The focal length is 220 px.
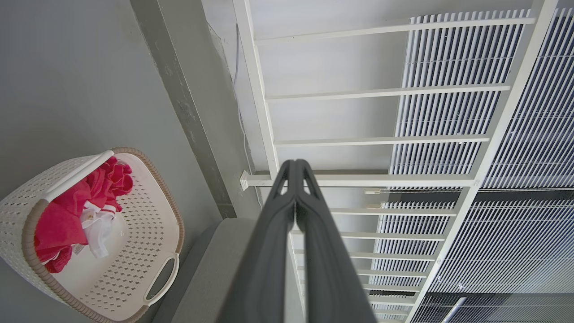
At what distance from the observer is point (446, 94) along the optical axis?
74.2cm

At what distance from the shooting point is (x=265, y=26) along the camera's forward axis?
86.4 centimetres

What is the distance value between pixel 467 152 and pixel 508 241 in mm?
697

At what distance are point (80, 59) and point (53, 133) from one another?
16.3 cm

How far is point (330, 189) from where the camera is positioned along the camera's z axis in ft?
4.047

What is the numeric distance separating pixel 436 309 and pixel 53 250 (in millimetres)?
2115

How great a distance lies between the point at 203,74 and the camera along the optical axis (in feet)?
2.446

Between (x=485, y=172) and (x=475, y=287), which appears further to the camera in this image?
(x=475, y=287)

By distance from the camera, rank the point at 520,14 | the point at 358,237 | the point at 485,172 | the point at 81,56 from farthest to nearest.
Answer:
the point at 358,237 > the point at 485,172 > the point at 520,14 > the point at 81,56

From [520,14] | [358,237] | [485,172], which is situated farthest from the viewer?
[358,237]

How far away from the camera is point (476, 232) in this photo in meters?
1.082

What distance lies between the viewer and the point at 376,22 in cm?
81.0

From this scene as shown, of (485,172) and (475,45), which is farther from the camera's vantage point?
(485,172)

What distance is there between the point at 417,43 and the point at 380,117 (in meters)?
0.378

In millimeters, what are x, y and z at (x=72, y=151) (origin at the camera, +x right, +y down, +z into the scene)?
(-418, -2, 401)

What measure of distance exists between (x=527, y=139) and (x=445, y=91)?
0.511 meters

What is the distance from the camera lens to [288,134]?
1.147 m

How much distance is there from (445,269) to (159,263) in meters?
1.553

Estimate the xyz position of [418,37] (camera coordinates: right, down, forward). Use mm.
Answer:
(430, -377, 691)

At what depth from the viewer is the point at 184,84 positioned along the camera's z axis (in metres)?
0.647

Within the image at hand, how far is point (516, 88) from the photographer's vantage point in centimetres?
64.8

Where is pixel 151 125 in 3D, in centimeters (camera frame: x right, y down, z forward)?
(-38.3, -7.7, 60.3)
